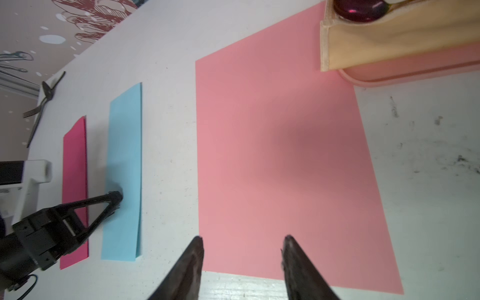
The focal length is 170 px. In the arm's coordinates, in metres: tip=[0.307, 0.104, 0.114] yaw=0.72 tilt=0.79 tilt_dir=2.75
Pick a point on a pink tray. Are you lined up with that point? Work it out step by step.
Pink tray: pixel (415, 67)
Spot straight below the gripper: (284, 218)
Gap right in the picture ≈ 0.131 m
Gap up in the picture ≈ 0.135 m
Picture right, in the arm's axes = (cos(yaw), sin(yaw)) = (cos(0.72), sin(0.72)) = (0.752, 0.659)
Picture up, in the arm's axes = (-sin(yaw), cos(yaw)) = (-0.659, 0.752)
Move = gap right × picture right + gap up × picture up = 0.131 × (0.752, 0.659) + 0.135 × (-0.659, 0.752) = (0.010, 0.188) m
Target = tip + move = (0.307, 0.104) + (0.010, 0.188) = (0.317, 0.292) m
Length of the move = √(0.010² + 0.188²) = 0.188 m
Lined up (within 0.02 m)? 0.188 ≥ 0.02, so no
